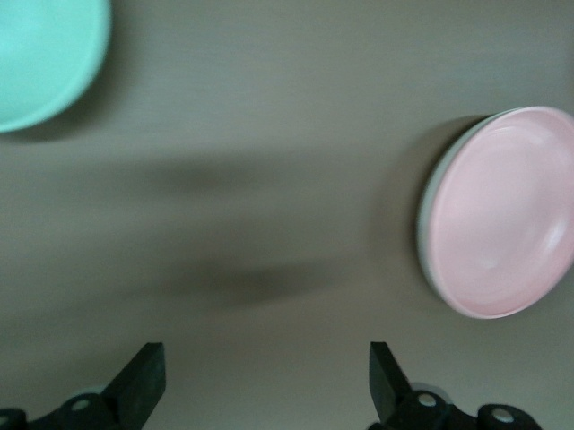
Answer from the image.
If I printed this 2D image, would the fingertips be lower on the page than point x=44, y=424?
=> no
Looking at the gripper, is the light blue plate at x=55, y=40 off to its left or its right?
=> left
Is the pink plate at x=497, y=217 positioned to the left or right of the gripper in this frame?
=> right
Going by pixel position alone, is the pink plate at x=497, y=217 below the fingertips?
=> no
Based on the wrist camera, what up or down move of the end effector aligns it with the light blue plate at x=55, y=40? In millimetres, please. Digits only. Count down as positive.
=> -164
